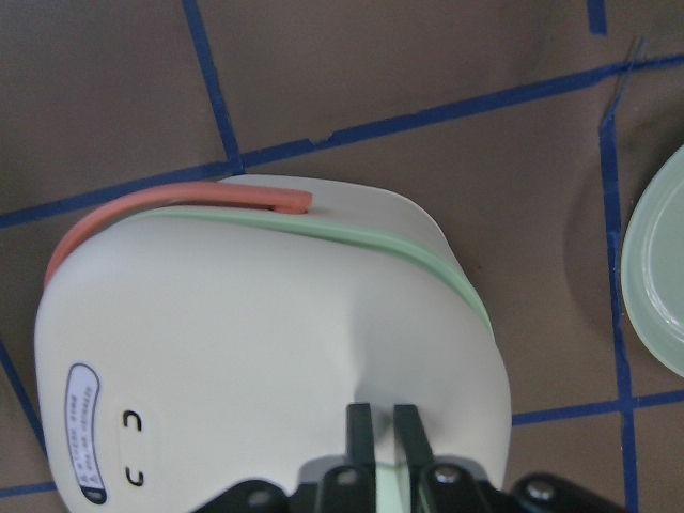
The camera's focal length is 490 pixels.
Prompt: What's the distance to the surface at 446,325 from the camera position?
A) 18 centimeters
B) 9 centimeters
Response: A

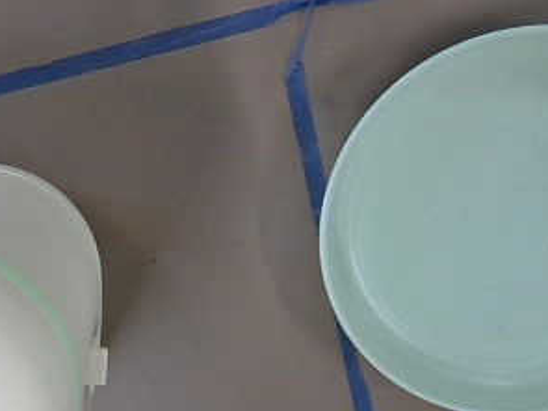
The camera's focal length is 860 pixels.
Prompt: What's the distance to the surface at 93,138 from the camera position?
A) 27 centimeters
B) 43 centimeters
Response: B

